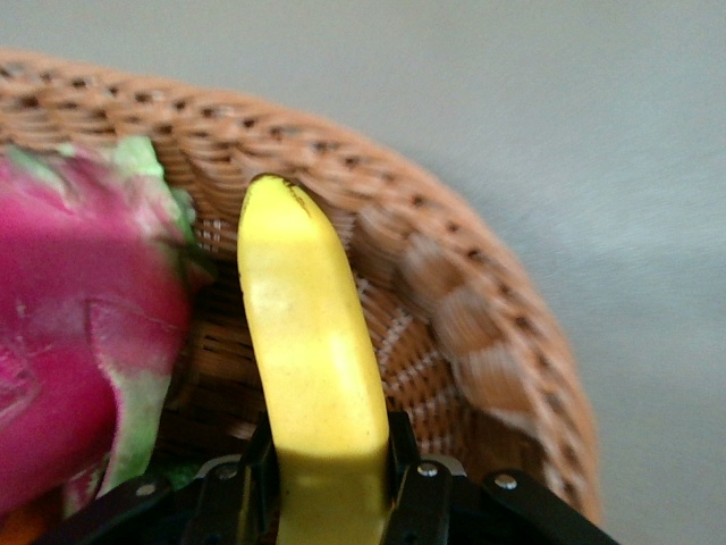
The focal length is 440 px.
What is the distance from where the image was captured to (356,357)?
0.128 metres

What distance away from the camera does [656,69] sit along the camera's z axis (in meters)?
0.186

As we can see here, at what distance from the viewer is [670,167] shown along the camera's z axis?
186 millimetres

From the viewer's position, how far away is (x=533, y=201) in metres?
0.193

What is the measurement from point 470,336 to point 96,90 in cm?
14.5

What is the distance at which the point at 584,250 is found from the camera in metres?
0.191

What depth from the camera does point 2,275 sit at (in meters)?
0.116

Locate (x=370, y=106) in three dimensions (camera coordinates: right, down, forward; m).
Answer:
(0.002, -0.077, 0.200)

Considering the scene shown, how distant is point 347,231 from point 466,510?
0.291 feet

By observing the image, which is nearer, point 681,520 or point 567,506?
point 567,506

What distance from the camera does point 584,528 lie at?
0.091 metres

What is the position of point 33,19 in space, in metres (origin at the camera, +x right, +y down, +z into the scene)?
(-0.165, -0.127, 0.217)

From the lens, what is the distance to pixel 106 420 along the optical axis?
126 millimetres

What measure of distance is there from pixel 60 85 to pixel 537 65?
184 mm

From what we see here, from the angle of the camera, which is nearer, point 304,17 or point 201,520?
point 201,520

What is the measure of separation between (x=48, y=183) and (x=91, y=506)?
0.094 meters

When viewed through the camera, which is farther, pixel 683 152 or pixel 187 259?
pixel 683 152

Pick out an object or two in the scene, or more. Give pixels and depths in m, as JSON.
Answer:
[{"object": "dragon fruit", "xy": [67, 329], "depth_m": 0.122}, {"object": "banana", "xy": [301, 329], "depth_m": 0.128}]
